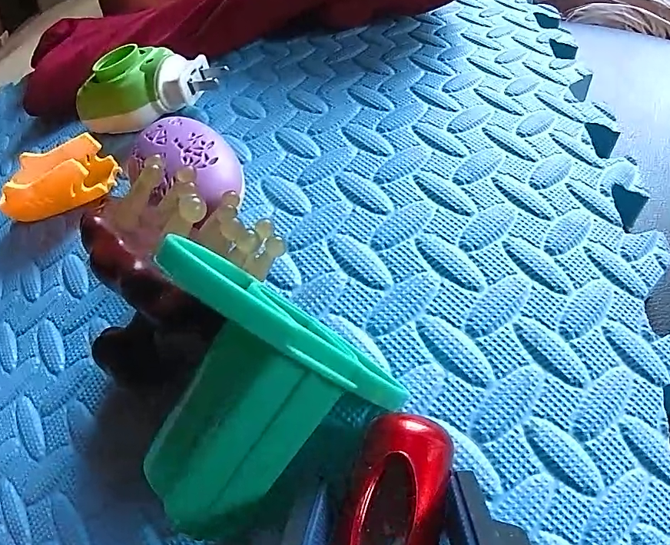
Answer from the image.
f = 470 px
depth check: pixel (x=440, y=300) beyond pixel (x=591, y=137)?
No
Tell me the distance from the viewpoint to pixel (x=469, y=523). (in inches) Round it.
3 inches
How far back from the lens is pixel (x=277, y=3), in inches? Round it.
10 inches
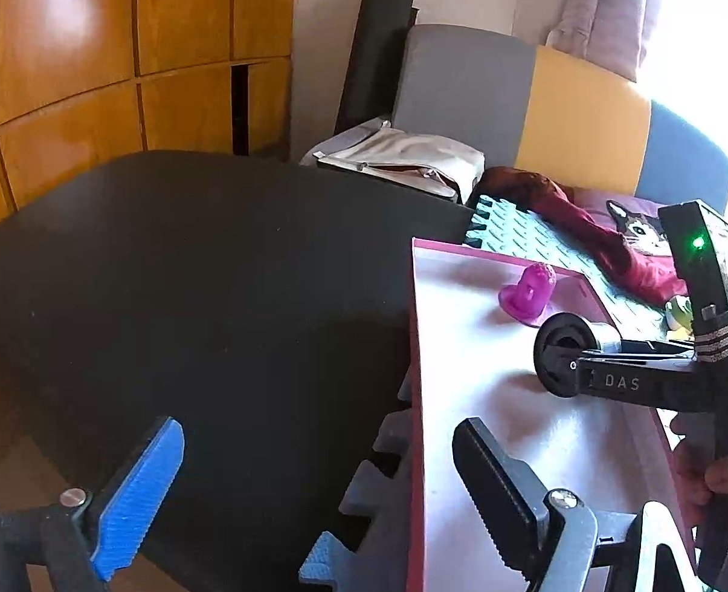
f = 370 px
depth check: pixel (x=283, y=305) beyond pixel (x=150, y=233)?
No
Tell me the distance from the viewpoint to pixel (x=286, y=240). (in inches) Round it.
15 inches
How far back from the lens is pixel (x=200, y=237), in inches? Round it.
15 inches
